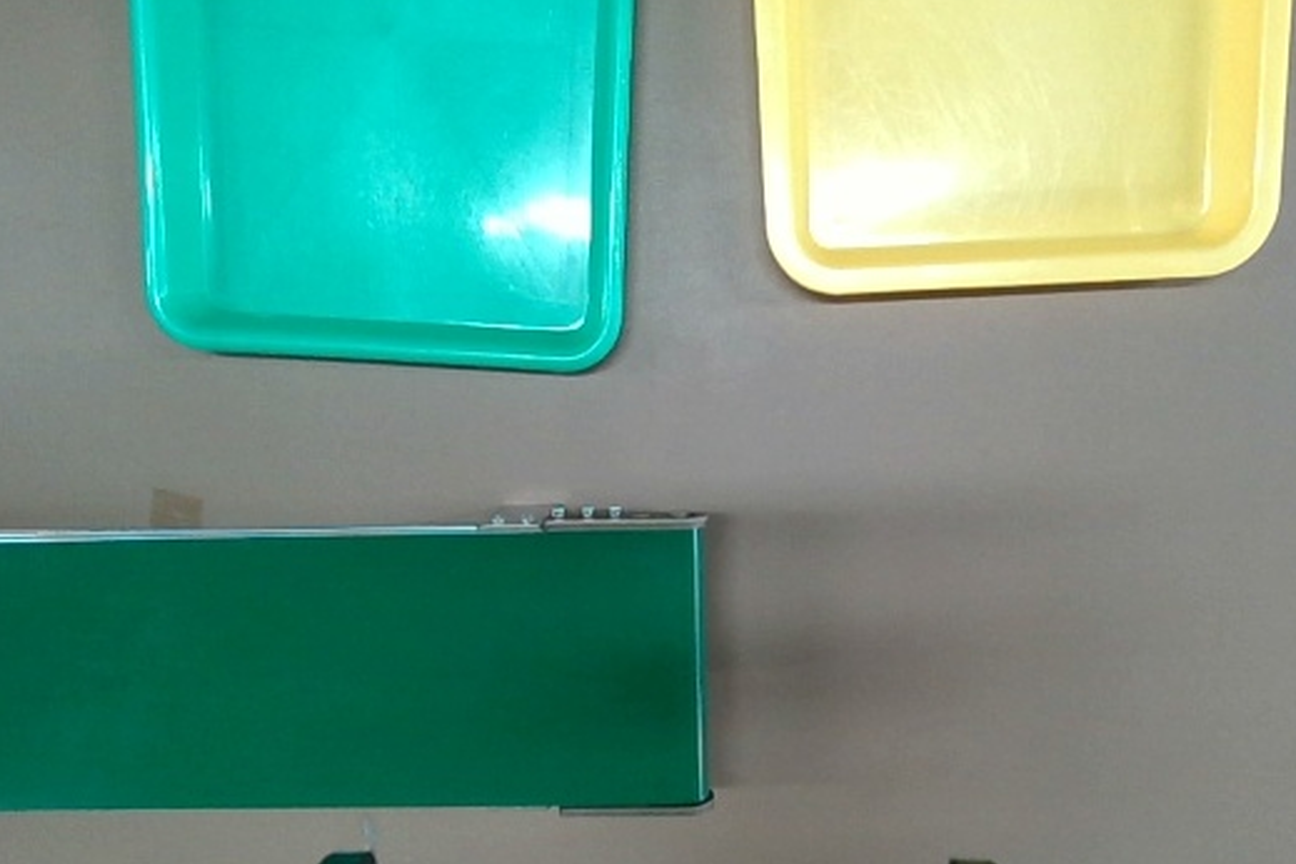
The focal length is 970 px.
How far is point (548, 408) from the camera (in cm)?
54.5
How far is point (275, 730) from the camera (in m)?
0.506
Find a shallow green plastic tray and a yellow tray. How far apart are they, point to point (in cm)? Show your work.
Shallow green plastic tray: at (388, 111), depth ≈ 51.5 cm
Yellow tray: at (1005, 106), depth ≈ 51.1 cm
Offset across the image ≈ 33.0 cm
Depth offset = 51.5 - 51.1 = 0.4 cm
Total distance = √(offset across the image² + depth offset²) = √(33.0² + 0.4²) = 33.0 cm
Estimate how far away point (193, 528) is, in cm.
55.9
